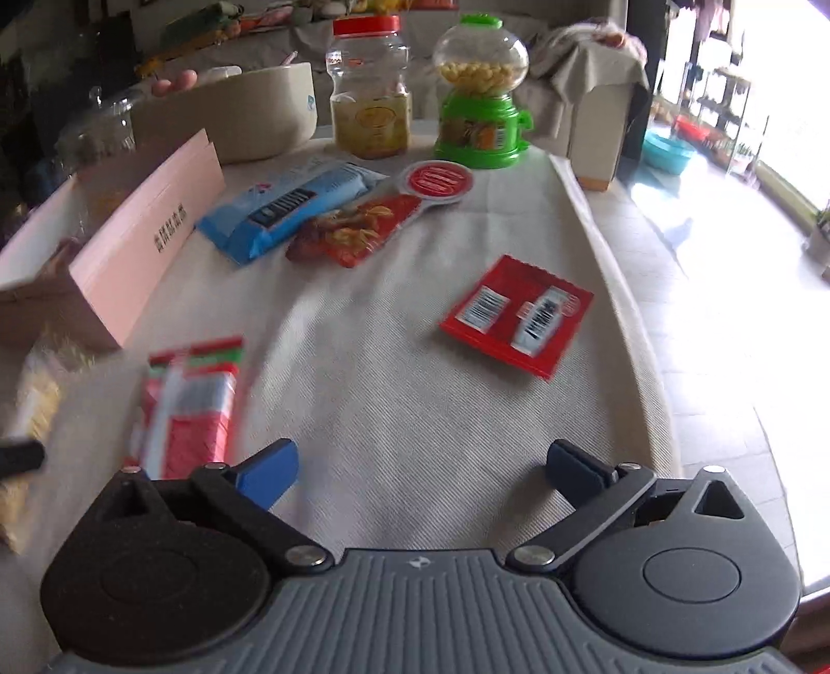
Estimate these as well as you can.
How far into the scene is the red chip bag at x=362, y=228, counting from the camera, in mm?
239

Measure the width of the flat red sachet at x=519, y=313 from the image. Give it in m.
0.061

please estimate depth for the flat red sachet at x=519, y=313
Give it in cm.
19.8

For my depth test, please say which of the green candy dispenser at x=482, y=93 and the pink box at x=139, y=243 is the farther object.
green candy dispenser

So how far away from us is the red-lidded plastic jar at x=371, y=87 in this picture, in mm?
297

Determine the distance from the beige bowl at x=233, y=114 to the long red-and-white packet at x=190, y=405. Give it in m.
0.317

